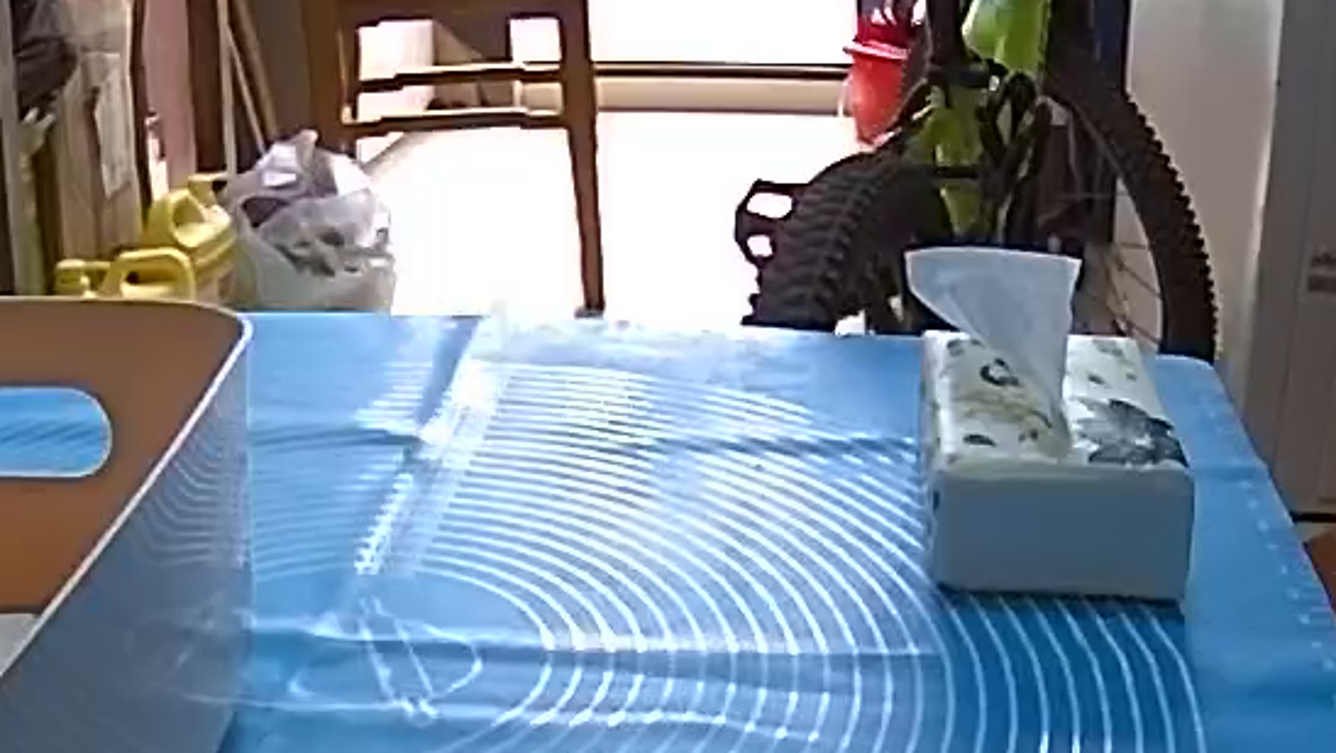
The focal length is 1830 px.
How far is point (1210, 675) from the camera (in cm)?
56.4
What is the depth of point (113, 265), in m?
1.77
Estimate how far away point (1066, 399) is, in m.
0.62
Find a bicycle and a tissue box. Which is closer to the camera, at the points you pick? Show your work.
Bicycle: pixel (1024, 140), depth ≈ 123.4 cm
Tissue box: pixel (1036, 504), depth ≈ 59.7 cm
Comparison: 59.7 < 123.4
Closer: tissue box
